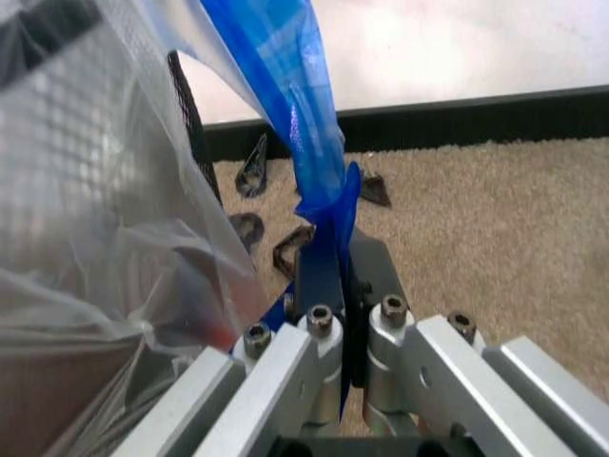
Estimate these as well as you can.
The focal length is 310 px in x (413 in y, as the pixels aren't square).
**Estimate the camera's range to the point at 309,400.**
7.8 cm

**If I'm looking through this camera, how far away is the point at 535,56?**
34.0 cm

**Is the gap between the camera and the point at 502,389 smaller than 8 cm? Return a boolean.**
true

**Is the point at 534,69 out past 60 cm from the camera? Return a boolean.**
false

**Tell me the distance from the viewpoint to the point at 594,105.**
35.3 cm

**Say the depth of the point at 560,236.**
31.3 cm

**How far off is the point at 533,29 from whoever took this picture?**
32.6 cm

